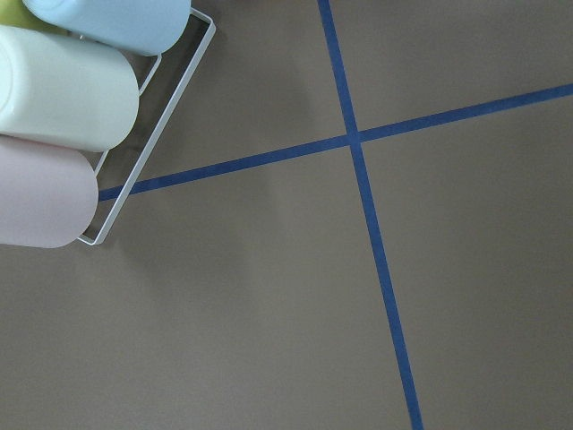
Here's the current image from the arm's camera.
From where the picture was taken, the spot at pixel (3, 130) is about 25 cm away.
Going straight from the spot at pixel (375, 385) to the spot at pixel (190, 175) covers 26 cm.
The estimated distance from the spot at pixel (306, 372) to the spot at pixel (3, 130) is 31 cm.
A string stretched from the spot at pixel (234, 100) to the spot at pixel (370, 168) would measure 14 cm.
